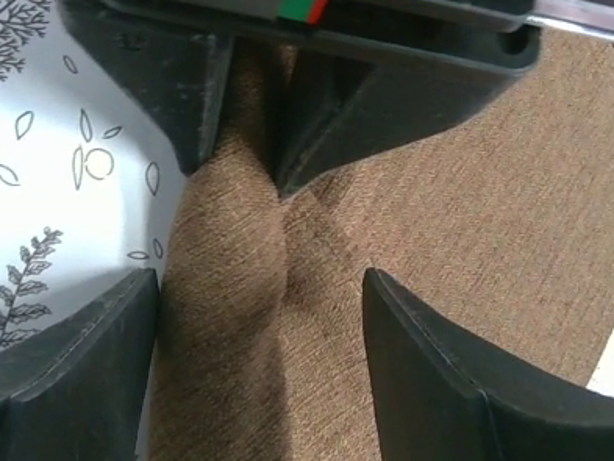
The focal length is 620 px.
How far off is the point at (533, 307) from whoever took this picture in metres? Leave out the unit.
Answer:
0.239
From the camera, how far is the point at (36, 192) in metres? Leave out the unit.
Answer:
0.138
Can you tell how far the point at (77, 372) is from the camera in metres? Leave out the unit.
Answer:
0.087
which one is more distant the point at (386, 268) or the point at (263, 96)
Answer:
point at (386, 268)
